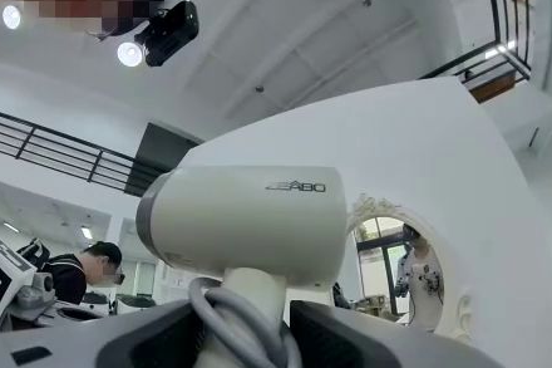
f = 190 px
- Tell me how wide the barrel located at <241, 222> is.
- roughly 5.1 cm
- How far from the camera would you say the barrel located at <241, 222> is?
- Depth: 8.7 cm.
